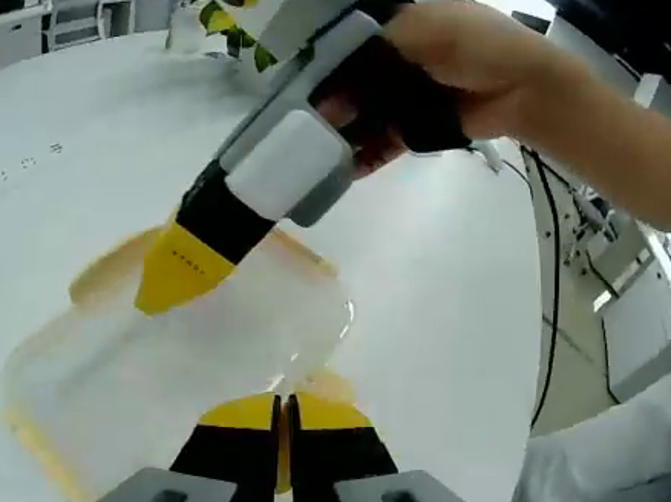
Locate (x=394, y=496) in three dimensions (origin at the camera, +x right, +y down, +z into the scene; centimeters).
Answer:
(1.5, 5.2, 5.3)

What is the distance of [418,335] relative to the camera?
0.27 m

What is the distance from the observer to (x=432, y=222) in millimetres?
402

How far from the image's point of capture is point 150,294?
0.10 m

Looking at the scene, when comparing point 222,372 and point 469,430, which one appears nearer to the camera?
point 222,372

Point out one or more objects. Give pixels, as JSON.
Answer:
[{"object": "clear plastic container", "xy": [184, 361]}, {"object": "yellow latch", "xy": [115, 270]}]

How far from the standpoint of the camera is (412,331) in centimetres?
27.2

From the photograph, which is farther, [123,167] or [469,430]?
[123,167]

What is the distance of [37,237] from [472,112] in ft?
1.07

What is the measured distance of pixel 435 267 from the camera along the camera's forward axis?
0.34 metres

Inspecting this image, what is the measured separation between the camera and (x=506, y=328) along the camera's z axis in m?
0.32

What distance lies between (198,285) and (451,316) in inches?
10.27

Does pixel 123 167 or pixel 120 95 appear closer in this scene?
pixel 123 167

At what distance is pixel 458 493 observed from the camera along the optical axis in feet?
0.59

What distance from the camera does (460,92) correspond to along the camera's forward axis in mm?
115

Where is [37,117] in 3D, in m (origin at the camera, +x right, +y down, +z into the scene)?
(-0.433, -0.202, 0.296)

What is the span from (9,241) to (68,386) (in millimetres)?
156

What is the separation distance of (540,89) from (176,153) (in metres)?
0.36
